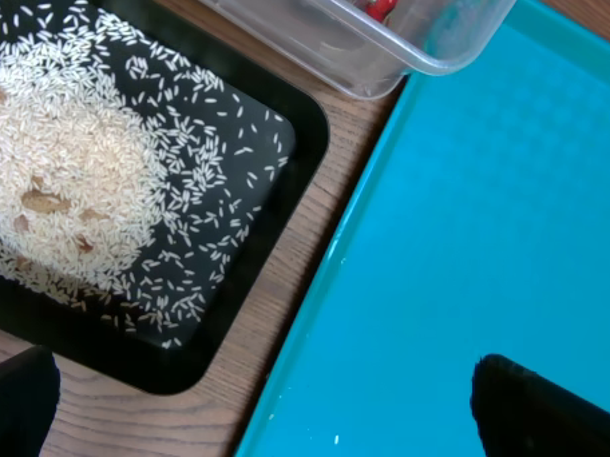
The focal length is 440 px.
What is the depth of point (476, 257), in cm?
29.8
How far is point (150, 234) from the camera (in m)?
0.26
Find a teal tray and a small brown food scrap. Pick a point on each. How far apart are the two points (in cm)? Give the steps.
Teal tray: pixel (511, 251), depth ≈ 30.1 cm
Small brown food scrap: pixel (42, 202), depth ≈ 25.2 cm
Difference across the image ≈ 30.3 cm
Depth difference = 30.1 - 25.2 = 4.9 cm
Straight-line distance = √(difference across the image² + depth difference²) = √(30.3² + 4.9²) = 30.7 cm
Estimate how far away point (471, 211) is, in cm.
29.3
